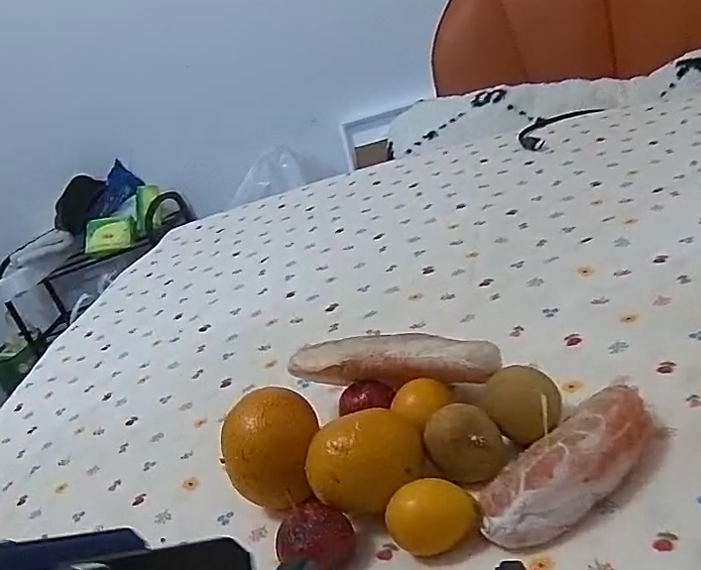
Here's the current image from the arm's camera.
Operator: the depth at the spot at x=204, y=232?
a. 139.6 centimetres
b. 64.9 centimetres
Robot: b.
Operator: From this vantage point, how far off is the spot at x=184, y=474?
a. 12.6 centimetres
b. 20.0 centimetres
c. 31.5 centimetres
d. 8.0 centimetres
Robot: c.
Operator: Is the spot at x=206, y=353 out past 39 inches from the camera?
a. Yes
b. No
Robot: b.
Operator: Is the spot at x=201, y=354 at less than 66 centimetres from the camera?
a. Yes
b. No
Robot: a.
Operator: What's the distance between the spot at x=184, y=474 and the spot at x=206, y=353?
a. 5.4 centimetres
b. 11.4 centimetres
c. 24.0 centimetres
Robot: b.
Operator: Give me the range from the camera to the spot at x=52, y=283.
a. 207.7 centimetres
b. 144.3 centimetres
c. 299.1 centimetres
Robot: a.
